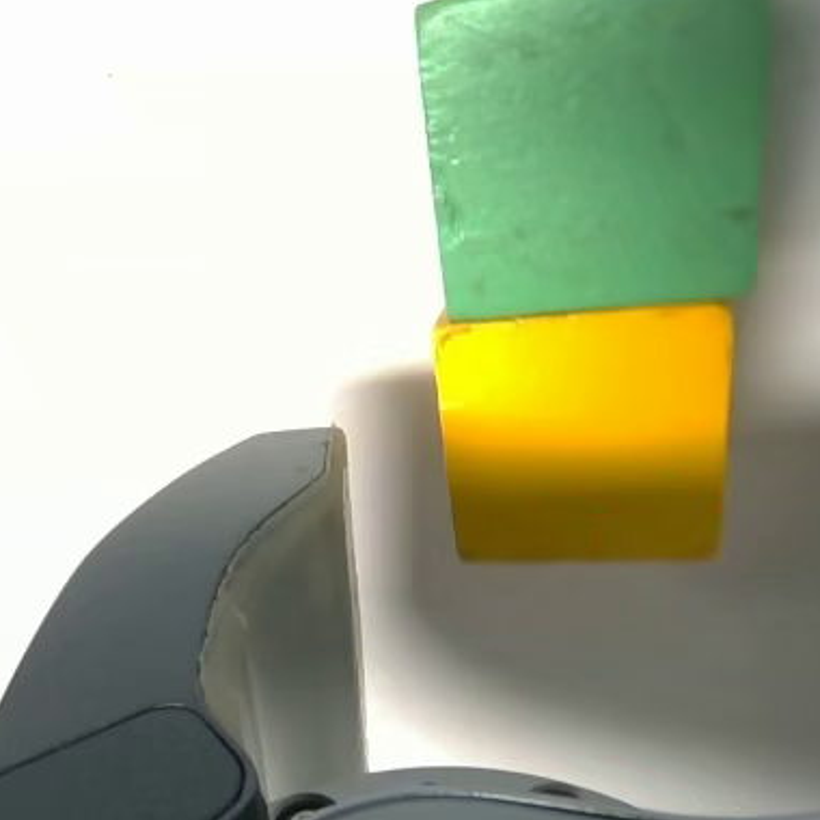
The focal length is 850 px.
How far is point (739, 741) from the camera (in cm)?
19.0
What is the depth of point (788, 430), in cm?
15.4
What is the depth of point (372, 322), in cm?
16.4
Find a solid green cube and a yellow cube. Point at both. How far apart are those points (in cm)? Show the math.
Solid green cube: pixel (594, 124), depth ≈ 10.4 cm
Yellow cube: pixel (585, 417), depth ≈ 12.0 cm
Offset across the image ≈ 3.5 cm
Depth offset = 12.0 − 10.4 = 1.6 cm
Straight-line distance = √(offset across the image² + depth offset²) = √(3.5² + 1.6²) = 3.8 cm
